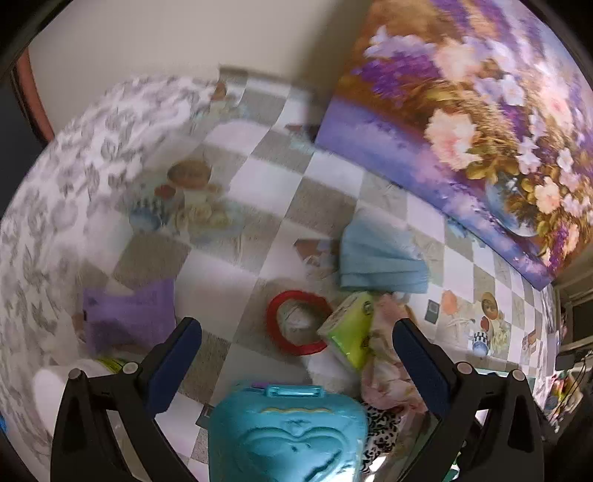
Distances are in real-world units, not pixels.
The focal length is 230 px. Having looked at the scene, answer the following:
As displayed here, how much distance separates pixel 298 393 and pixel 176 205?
19.9 centimetres

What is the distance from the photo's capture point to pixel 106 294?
158 mm

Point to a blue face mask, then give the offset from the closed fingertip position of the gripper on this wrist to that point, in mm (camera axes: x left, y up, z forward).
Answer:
[382,263], offset (-78, 26, 64)

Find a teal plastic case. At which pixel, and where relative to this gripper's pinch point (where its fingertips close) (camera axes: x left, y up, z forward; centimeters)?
[285,434], offset (0.4, -4.8, -5.0)

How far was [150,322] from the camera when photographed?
5.51 inches

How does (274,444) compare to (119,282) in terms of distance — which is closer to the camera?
(274,444)

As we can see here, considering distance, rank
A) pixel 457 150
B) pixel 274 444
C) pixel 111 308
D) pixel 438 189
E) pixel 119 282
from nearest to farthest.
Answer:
pixel 274 444 → pixel 111 308 → pixel 119 282 → pixel 457 150 → pixel 438 189

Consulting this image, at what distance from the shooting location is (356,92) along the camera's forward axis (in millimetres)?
199

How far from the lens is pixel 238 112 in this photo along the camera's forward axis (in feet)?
0.886

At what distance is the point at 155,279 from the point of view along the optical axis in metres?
0.175

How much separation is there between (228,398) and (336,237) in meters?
0.175

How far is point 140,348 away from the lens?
15.0cm

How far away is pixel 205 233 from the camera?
0.199 m

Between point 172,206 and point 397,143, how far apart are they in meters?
0.262

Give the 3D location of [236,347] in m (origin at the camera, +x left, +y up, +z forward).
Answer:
(0.048, -0.076, 0.171)

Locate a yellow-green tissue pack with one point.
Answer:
(350, 330)

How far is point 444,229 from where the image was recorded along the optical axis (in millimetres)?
263

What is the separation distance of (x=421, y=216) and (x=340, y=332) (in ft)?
0.656

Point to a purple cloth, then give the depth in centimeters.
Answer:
(129, 315), 13.1 centimeters

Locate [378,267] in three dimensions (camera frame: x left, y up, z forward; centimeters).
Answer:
(-7.4, -1.2, 19.3)

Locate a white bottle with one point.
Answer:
(55, 389)

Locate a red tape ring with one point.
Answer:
[297,326]

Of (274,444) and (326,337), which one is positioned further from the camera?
(326,337)
